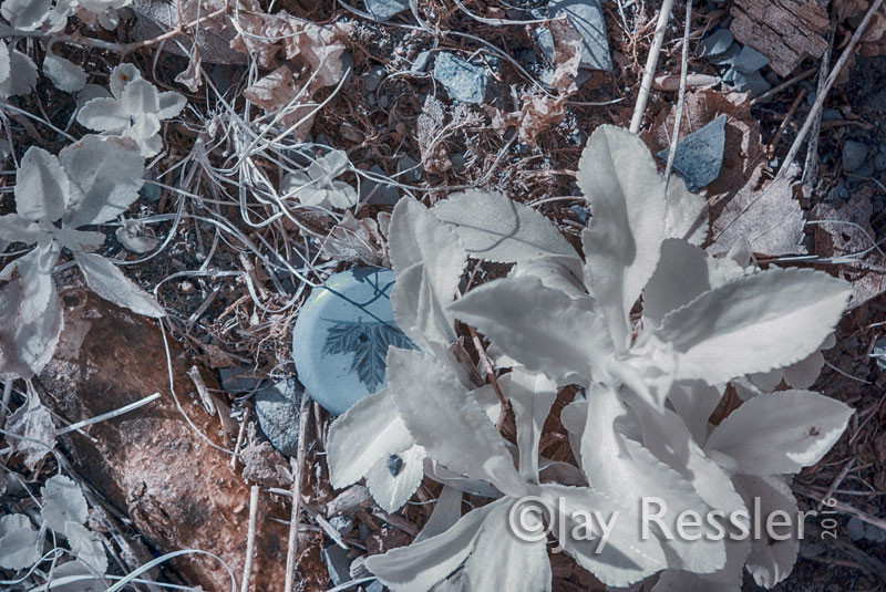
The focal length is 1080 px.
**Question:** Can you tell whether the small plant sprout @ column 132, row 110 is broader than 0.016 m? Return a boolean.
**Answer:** true

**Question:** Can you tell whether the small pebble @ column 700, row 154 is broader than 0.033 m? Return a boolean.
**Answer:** false

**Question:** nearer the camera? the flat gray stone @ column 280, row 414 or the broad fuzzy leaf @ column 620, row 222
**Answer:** The broad fuzzy leaf is nearer the lens.

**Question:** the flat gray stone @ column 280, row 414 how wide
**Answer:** It's about 1.3 cm across.

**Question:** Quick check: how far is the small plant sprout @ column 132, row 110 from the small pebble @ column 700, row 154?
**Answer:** That's roughly 16.4 cm.

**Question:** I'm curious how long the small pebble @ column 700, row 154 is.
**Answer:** About 2.2 cm, I think.

